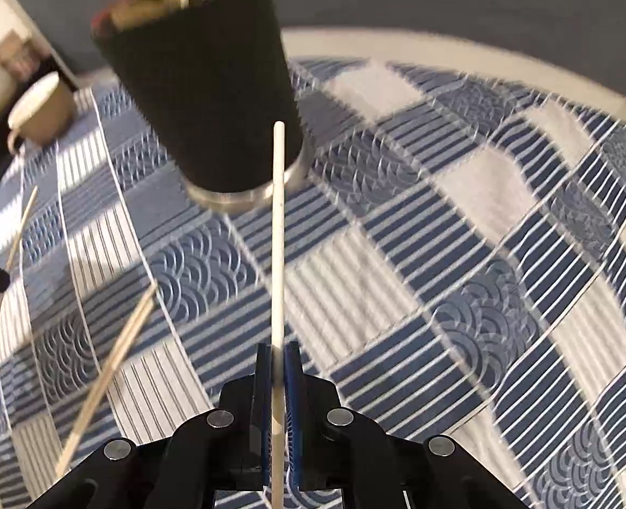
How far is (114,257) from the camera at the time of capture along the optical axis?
0.25m

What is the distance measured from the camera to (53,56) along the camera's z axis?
1.251 feet

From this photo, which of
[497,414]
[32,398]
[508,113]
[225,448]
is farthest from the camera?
[508,113]

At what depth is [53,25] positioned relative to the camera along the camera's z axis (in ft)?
1.04

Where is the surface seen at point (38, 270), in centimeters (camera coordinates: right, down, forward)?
(-27.9, 1.3, 25.4)

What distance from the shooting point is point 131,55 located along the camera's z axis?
127 mm

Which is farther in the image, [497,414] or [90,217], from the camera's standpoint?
[90,217]

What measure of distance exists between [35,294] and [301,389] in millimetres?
310

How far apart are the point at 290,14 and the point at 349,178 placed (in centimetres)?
25.7

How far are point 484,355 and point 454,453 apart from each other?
14.8 centimetres

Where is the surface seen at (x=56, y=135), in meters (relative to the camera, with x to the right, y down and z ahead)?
(-0.353, -0.177, 0.342)

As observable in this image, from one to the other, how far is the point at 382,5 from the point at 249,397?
41.0 centimetres

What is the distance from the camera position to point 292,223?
0.797 ft

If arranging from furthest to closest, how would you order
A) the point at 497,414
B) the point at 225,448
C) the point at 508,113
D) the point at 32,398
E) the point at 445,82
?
the point at 445,82, the point at 508,113, the point at 32,398, the point at 497,414, the point at 225,448

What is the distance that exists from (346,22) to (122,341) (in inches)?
16.46

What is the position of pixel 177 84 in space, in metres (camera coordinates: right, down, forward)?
(-0.069, -0.092, 0.149)

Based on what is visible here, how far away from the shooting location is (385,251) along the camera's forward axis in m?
0.23

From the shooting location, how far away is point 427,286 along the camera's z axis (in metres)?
0.21

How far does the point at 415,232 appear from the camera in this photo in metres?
0.23

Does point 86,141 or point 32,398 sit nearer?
point 32,398

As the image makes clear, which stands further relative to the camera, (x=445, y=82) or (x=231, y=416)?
(x=445, y=82)

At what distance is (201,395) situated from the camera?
0.20 metres

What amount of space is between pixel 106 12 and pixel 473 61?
1.242 feet
